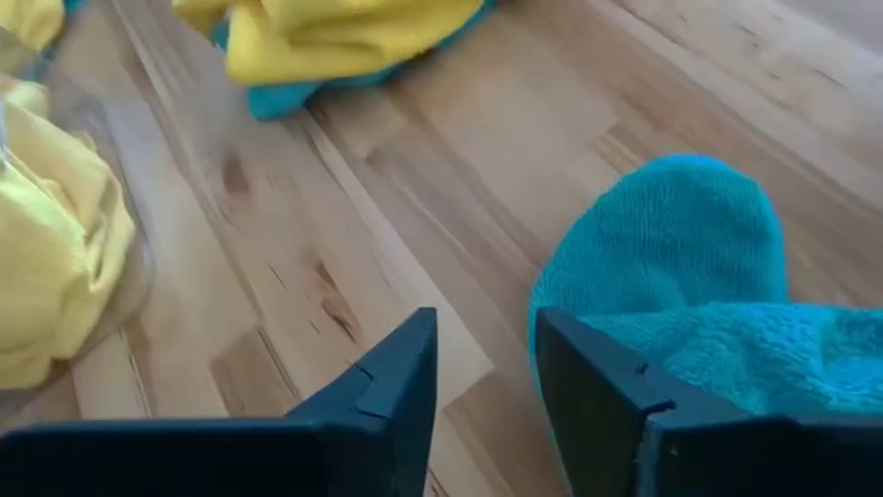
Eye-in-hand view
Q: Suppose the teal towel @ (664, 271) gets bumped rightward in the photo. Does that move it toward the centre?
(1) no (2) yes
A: (1)
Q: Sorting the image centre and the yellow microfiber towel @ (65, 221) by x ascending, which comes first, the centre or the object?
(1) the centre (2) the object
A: (2)
